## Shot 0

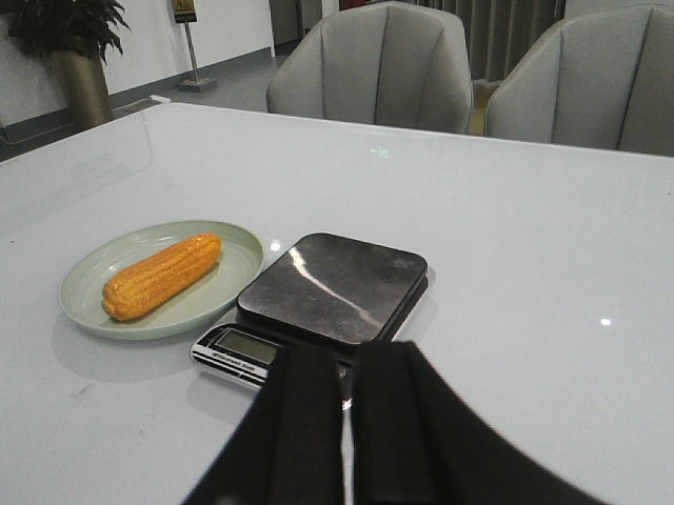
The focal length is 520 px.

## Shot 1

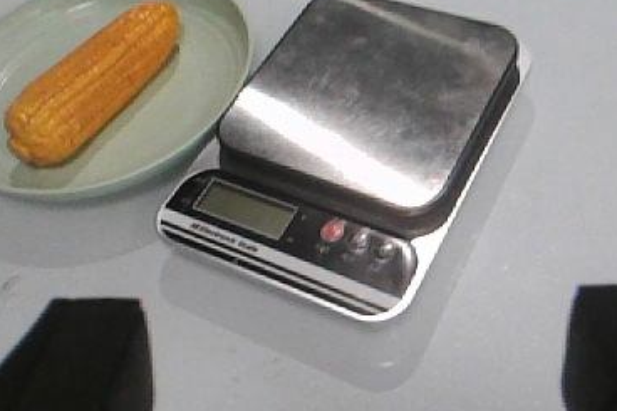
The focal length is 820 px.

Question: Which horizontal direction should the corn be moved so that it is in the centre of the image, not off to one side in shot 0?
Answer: right

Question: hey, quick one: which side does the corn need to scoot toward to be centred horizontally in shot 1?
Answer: right

